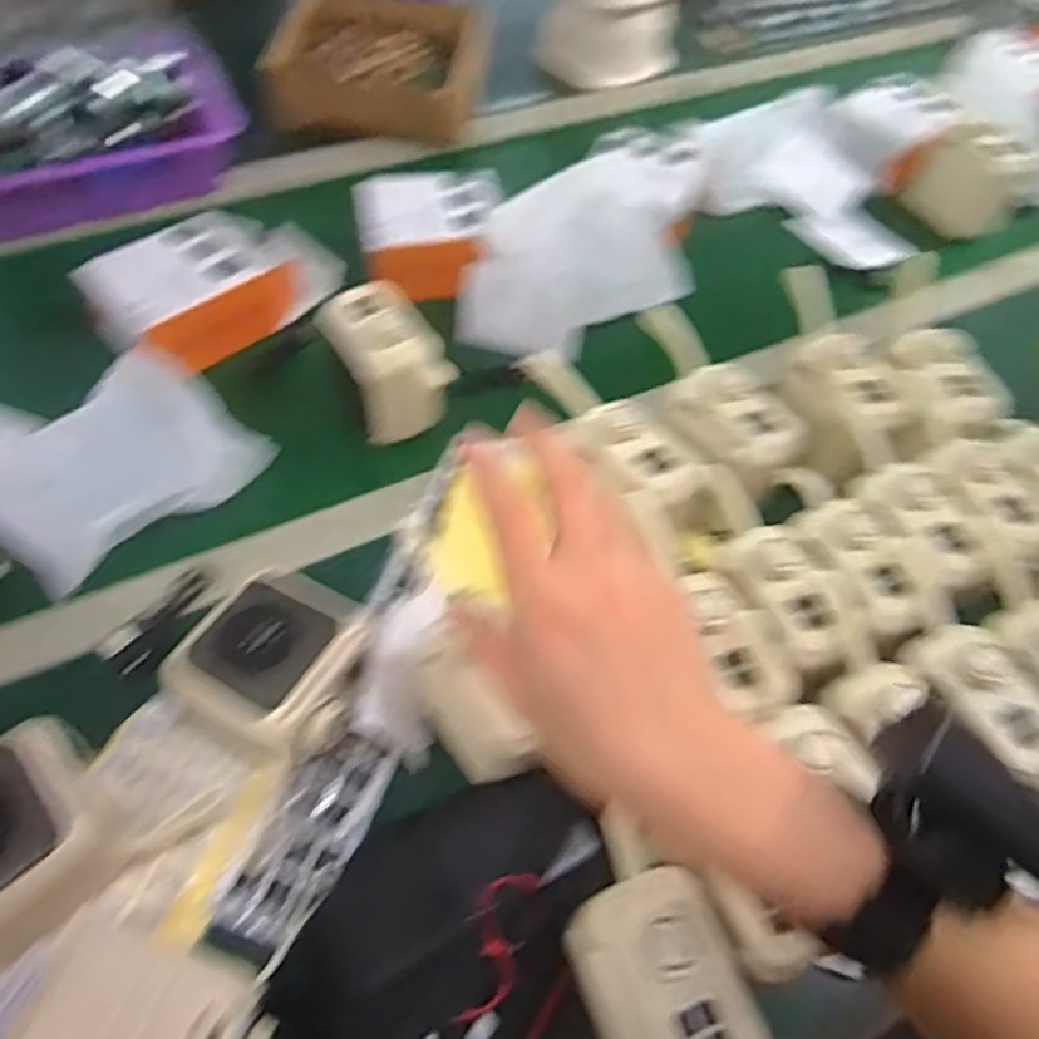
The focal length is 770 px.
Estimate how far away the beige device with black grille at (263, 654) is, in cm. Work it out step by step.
Endpoints: (309, 577), (220, 740)
Physical size: about 10.7 cm
Size in pixels = sqrt((309 - 220)^2 + (740 - 577)^2) = 186 px
Depth = focal length * physical size / size in pixels = 770 * 10.7 / 186 = 44.3 cm
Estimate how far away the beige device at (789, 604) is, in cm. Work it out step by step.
Endpoints: (749, 530), (852, 668)
Physical size: about 9.9 cm
Size in pixels = sqrt((852 - 749)^2 + (668 - 530)^2) = 172 px
Depth = focal length * physical size / size in pixels = 770 * 9.9 / 172 = 44.3 cm
